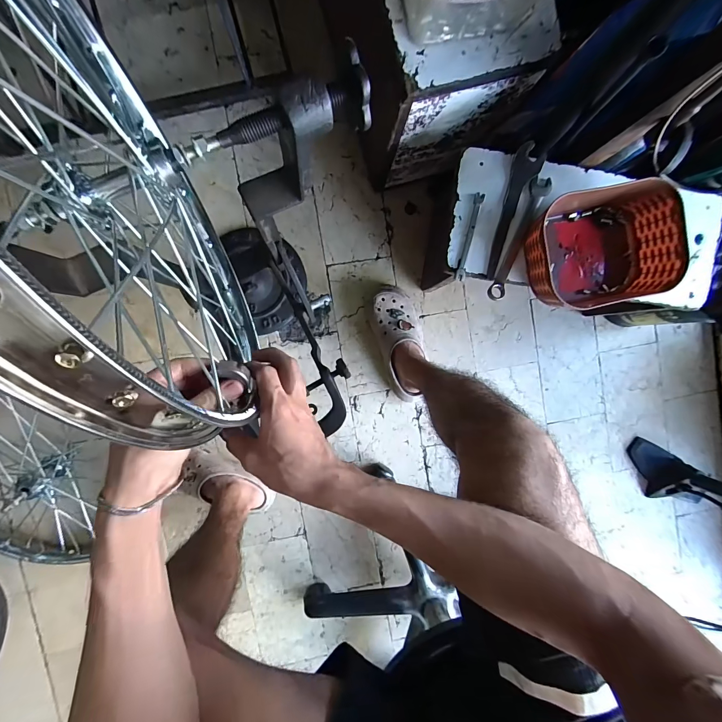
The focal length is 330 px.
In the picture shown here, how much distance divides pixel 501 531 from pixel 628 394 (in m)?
0.775

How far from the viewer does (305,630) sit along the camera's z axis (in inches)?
30.93

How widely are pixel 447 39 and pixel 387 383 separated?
57.2 cm

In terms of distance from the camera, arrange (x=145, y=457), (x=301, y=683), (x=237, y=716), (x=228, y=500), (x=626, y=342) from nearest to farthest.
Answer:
(x=145, y=457) < (x=237, y=716) < (x=301, y=683) < (x=228, y=500) < (x=626, y=342)

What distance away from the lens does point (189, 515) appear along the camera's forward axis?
0.748 meters

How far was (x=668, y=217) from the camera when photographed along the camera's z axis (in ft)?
1.589

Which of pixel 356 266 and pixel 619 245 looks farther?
pixel 356 266

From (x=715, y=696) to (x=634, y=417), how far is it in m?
0.818

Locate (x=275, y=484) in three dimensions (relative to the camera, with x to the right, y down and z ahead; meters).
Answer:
(-0.072, 0.104, 0.282)

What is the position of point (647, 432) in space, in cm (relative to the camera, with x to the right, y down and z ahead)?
(70.0, 17.6, 81.8)

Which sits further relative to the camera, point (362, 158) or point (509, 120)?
point (362, 158)

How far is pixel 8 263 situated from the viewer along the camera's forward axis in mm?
107

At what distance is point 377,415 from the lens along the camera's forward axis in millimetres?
772

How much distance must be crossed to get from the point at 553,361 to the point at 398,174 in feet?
1.811

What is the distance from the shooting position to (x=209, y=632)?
0.356 metres

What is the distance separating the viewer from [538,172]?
51.8 centimetres

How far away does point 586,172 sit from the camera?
53.5 centimetres

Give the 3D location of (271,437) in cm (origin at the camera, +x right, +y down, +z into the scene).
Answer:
(-7.7, 6.6, 28.9)

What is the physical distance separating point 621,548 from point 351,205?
1.064 metres

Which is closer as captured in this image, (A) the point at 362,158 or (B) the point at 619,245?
(B) the point at 619,245

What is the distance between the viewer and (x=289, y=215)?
0.717 meters

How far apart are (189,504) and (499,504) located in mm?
731

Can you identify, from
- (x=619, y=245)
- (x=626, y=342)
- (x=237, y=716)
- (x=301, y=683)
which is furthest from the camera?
(x=626, y=342)
